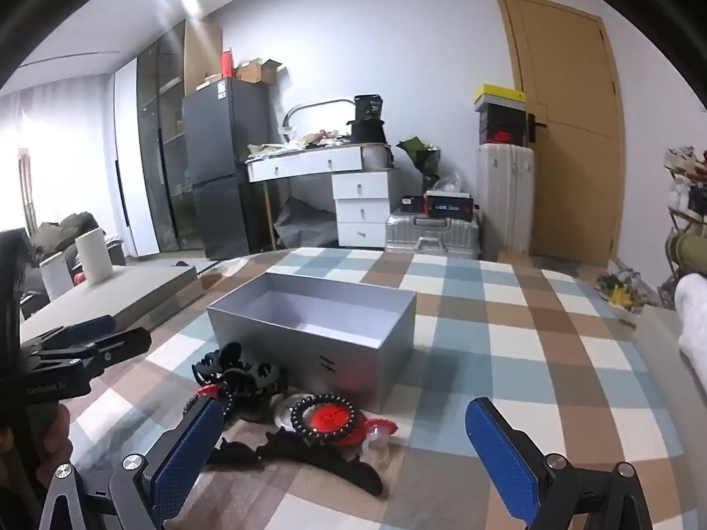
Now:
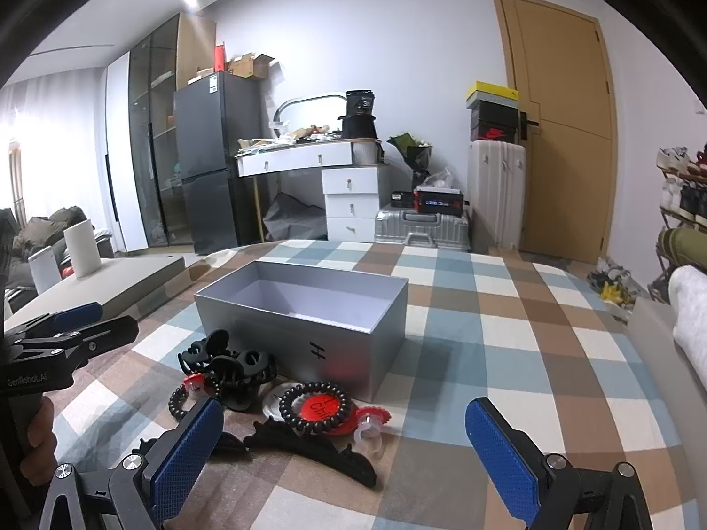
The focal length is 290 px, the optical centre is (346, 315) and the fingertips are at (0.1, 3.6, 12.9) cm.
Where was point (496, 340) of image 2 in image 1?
[503, 350]
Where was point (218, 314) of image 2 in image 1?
[230, 326]
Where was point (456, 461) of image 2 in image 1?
[460, 470]
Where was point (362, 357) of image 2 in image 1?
[371, 370]
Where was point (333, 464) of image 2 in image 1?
[341, 473]
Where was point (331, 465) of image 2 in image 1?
[339, 474]
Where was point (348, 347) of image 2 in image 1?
[357, 361]
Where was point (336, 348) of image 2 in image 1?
[346, 361]
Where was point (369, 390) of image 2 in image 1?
[377, 402]
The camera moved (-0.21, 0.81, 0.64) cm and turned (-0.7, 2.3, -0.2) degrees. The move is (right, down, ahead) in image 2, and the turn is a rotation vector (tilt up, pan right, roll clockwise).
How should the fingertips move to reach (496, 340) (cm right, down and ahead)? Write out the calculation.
In image 1: (503, 350)
Lens distortion: too large to triangulate
Depth ≈ 27.3 cm
Right of the camera ≈ 15.7 cm
Down from the camera ≈ 2.7 cm
Offset = (right, down, depth) − fingertips = (15.7, 2.7, 27.3) − (0.1, 3.6, 12.9) = (15.6, -0.9, 14.4) cm
Between the fingers? no
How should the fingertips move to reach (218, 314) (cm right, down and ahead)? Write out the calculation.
In image 1: (230, 326)
Lens distortion: small
Without the rotation = (230, 326) rotated by (0.7, -2.3, 0.2) degrees = (216, 322)
Shift in y = 322 − 314 = 8 px, too small to triangulate
Depth ≈ 24.2 cm
Right of the camera ≈ -11.5 cm
Down from the camera ≈ -0.1 cm
Offset = (right, down, depth) − fingertips = (-11.5, -0.1, 24.2) − (0.1, 3.6, 12.9) = (-11.6, -3.7, 11.3) cm
Between the fingers? no
